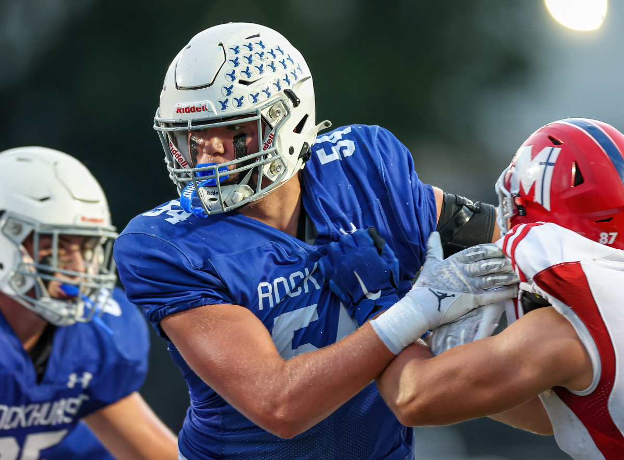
> How far away does the surface at <385, 166> sit from the point where this was shot?
a) 3.05 metres
b) 1.66 metres
c) 5.61 metres
b)
> Tell me the distance from the viewpoint to the white football helmet at <244, 97>.
a) 0.80 metres
b) 1.57 metres
b)
> What depth does the camera see the blue sleeve at <400, 196> at?
a) 1.04 metres
b) 1.64 metres
c) 0.66 metres
b)
> Is the separation between the black arm sleeve at <465, 223> and the camera under 4.1 metres?
a) Yes
b) No
a)
> From this vantage point, how far off is the white football glove at <446, 292>?
a) 3.02 metres
b) 6.41 metres
c) 1.43 metres
d) 13.58 metres
c)
